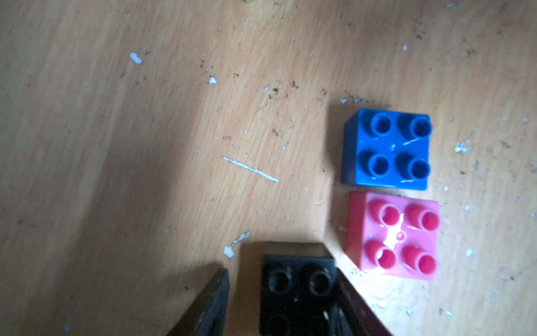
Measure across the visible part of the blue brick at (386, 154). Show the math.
Actual size ≈ 2.9 cm
Endpoints: (384, 186), (390, 111)
Size in the image = √((390 - 384)² + (186 - 111)²) = 75 px
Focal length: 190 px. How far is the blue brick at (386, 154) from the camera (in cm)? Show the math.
Distance from the camera = focal length × actual size / size in the image = 190 × 2.9 / 75 = 7.3 cm
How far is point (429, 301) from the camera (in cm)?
9.3
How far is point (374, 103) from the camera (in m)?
0.097
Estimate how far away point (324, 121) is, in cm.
9.6
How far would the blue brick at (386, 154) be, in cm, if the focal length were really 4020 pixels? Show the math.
Distance from the camera = focal length × actual size / size in the image = 4020 × 2.9 / 75 = 155.4 cm
